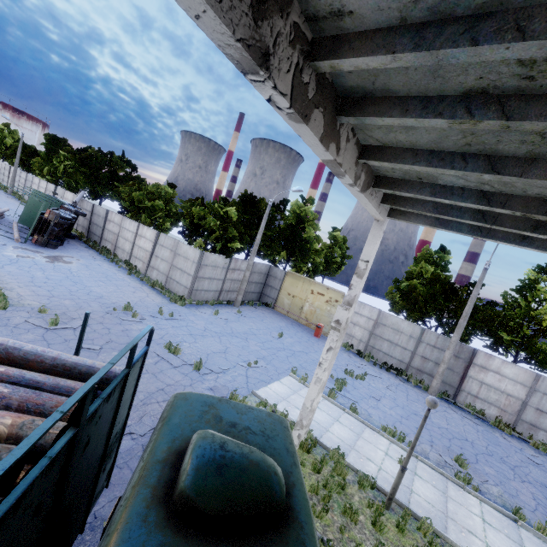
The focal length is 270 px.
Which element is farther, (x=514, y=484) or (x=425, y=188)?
(x=514, y=484)

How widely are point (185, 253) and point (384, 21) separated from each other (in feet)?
61.2

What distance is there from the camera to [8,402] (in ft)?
9.05

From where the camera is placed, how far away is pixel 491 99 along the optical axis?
3062 millimetres

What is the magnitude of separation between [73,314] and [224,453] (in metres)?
13.0

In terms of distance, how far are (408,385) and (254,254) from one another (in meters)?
14.0

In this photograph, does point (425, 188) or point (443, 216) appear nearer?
point (425, 188)

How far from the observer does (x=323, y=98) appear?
12.1 feet

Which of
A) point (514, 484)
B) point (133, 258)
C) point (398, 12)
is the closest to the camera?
point (398, 12)

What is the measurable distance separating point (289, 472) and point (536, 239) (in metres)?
7.18

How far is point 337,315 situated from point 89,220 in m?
29.6

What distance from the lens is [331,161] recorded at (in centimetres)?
460

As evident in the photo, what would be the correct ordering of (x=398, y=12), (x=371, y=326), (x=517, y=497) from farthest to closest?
(x=371, y=326) > (x=517, y=497) > (x=398, y=12)

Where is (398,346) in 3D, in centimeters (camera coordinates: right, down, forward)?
(890, 519, 1944)

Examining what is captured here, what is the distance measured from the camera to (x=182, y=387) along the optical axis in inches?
388

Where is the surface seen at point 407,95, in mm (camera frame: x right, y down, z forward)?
(1736, -2312, 3549)

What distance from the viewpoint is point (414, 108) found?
3.49m

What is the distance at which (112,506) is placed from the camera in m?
5.48

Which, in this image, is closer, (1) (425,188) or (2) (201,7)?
(2) (201,7)

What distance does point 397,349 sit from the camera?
1950 cm

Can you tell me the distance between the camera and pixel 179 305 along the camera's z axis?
18000mm

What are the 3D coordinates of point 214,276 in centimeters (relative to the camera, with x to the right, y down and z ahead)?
(-446, 22, 2053)

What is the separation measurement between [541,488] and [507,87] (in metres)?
16.0
